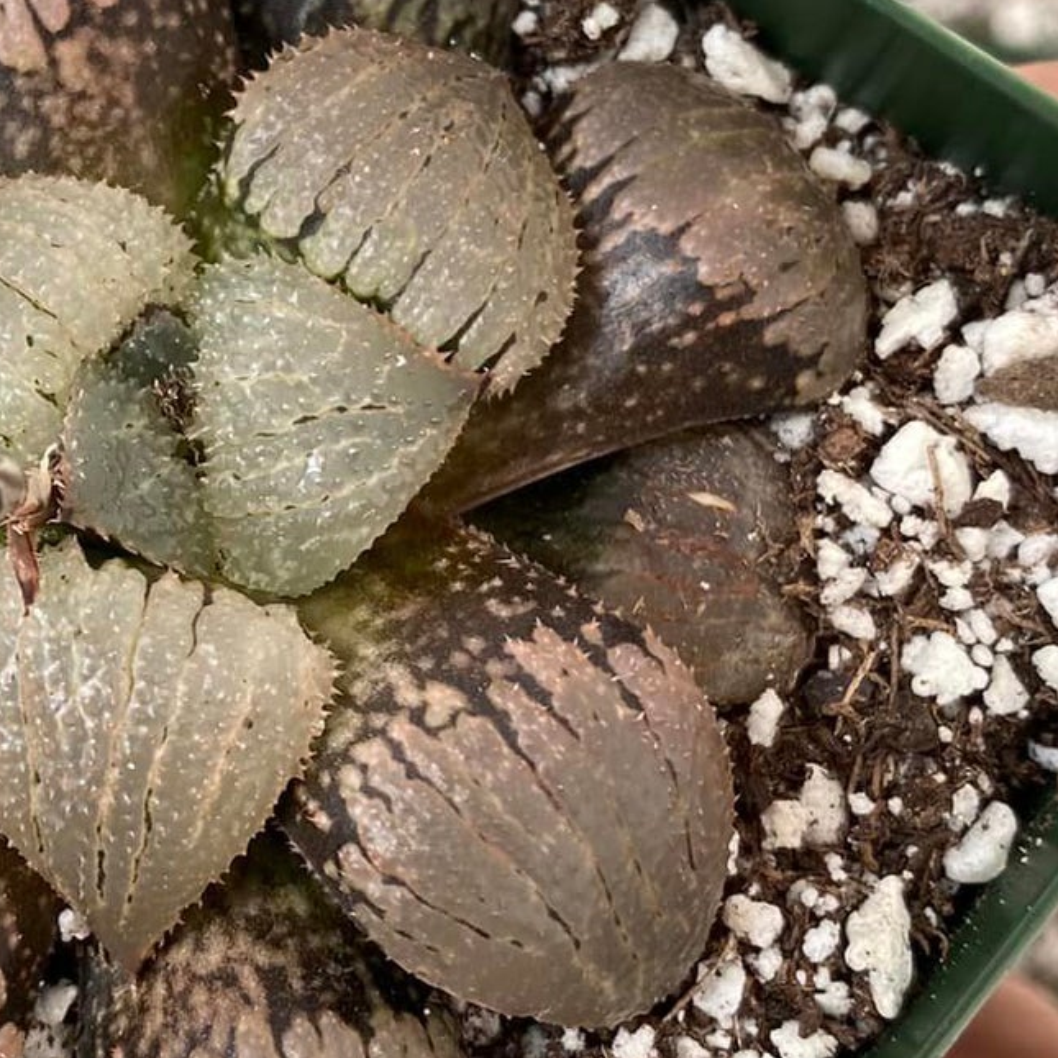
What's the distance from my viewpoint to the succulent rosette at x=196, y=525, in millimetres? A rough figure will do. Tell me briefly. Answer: Somewhere near 132 mm.
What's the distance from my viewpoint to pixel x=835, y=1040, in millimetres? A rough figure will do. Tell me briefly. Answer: Somewhere near 141 mm.
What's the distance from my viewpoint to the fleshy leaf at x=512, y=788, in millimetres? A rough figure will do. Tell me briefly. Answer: Somewhere near 126 mm.
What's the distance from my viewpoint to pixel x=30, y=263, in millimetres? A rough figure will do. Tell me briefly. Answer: Somewhere near 130 mm.
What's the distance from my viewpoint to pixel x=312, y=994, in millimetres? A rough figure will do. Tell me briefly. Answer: Somewhere near 134 mm.
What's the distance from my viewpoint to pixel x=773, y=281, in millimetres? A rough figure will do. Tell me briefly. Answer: Somewhere near 138 mm.
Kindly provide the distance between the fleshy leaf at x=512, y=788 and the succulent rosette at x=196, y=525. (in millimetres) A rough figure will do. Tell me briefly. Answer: About 19 mm, straight-line.
